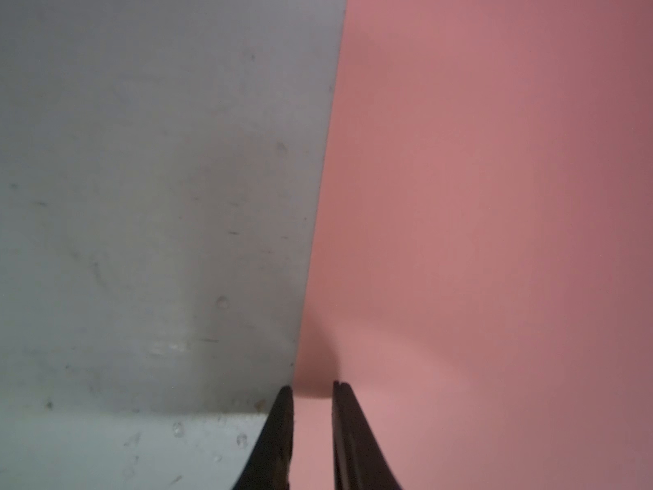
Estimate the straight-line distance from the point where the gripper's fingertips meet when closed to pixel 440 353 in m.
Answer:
0.046

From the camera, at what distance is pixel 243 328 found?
8.3 centimetres

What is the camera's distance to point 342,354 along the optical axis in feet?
0.305

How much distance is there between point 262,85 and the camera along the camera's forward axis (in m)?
0.068

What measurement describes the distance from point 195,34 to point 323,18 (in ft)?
0.100

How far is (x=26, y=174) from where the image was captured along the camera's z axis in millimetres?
62

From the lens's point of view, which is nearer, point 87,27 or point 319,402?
point 87,27

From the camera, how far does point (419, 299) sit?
0.093 metres

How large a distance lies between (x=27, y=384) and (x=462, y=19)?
149 millimetres

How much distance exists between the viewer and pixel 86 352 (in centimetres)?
7.5

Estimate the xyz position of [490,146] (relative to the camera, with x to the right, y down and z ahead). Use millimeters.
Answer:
(48, -27, 82)

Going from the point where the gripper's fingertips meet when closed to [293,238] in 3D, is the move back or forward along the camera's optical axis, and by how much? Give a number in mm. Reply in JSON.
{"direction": "back", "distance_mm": 17}

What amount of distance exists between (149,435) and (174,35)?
10.7 centimetres

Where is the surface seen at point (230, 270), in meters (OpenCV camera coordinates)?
(-0.027, 0.007, 0.078)

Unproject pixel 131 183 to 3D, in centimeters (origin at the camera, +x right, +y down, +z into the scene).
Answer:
(-4.9, -1.4, 6.7)

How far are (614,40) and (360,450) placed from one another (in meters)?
0.127

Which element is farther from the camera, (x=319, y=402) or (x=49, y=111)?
(x=319, y=402)

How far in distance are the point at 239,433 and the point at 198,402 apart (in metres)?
0.018

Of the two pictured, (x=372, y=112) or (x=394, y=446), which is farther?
(x=394, y=446)

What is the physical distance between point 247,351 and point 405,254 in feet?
0.188

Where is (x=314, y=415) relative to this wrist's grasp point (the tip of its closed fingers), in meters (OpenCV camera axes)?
(-0.001, 0.007, 0.001)

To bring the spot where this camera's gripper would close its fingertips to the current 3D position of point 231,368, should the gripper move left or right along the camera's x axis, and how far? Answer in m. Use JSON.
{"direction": "left", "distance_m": 0.027}

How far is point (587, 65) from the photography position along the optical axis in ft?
0.266

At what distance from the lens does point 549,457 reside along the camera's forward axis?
0.127 m

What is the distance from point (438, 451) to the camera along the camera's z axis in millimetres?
113
